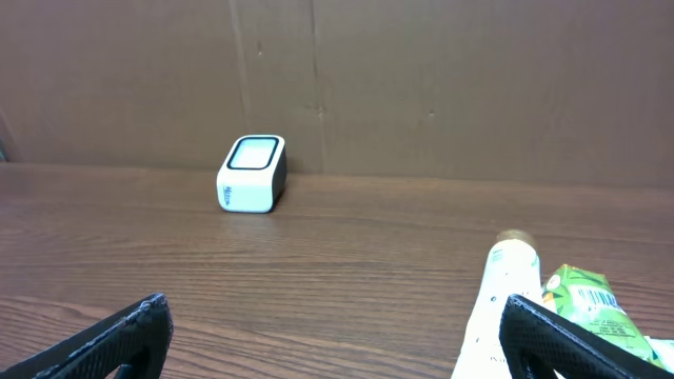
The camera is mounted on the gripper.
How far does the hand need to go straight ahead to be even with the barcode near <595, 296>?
138 millimeters
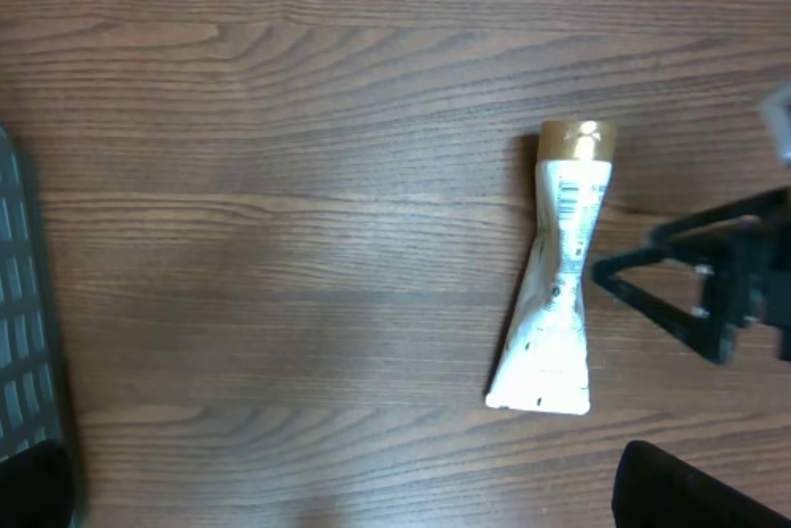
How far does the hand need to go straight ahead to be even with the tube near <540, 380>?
236 millimeters
